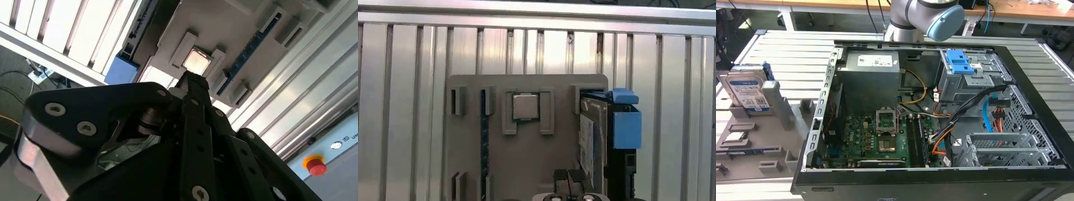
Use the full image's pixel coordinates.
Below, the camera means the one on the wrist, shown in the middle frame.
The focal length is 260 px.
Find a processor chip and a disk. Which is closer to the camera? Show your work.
Processor chip: at (525, 107), depth ≈ 32.4 cm
Disk: at (593, 141), depth ≈ 22.8 cm
Depths: 22.8 < 32.4
Closer to the camera: disk
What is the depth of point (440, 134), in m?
0.339
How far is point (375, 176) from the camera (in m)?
0.337
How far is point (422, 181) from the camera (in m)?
0.338
